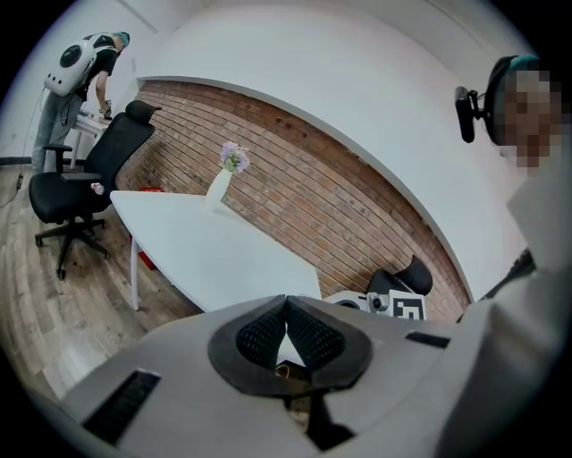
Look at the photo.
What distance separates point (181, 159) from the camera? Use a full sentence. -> The estimated depth of point (181, 159) from the camera is 81 cm.
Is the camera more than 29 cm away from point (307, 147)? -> Yes
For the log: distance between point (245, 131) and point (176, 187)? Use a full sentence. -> The distance from point (245, 131) to point (176, 187) is 67 cm.
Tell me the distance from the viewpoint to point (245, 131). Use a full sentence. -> The distance between the lens and point (245, 131) is 73 cm.
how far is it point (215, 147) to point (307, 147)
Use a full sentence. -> Measured in 3D, the distance from point (215, 147) to point (307, 147) is 60 cm.
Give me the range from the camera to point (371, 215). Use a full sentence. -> Measured from the camera, point (371, 215) is 74 cm away.
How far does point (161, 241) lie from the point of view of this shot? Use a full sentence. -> The distance from the camera to point (161, 241) is 27 cm.
